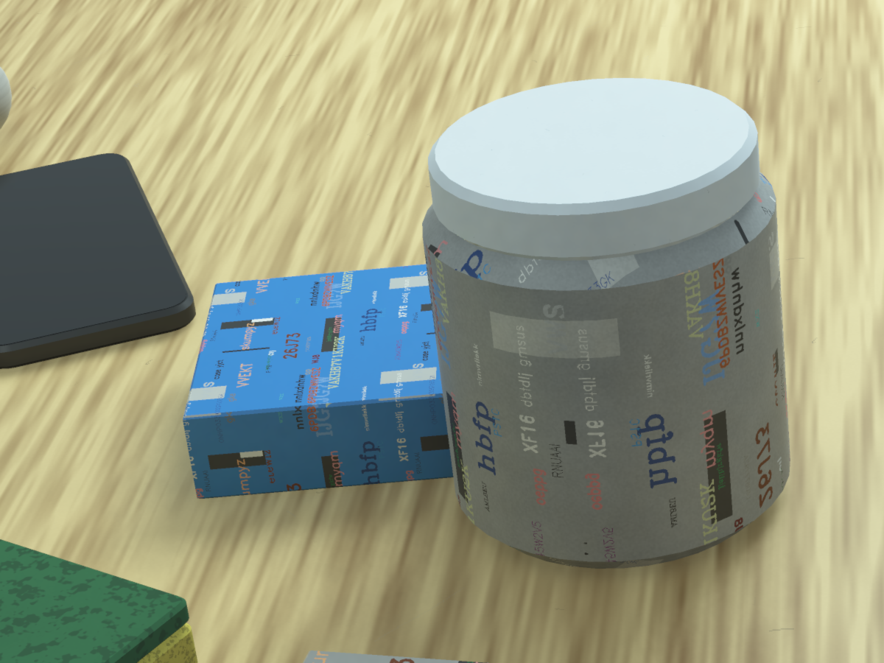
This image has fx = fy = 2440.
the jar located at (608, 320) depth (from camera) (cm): 58
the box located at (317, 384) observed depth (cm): 67
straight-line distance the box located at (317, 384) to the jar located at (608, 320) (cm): 12
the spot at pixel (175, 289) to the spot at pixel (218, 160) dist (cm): 12
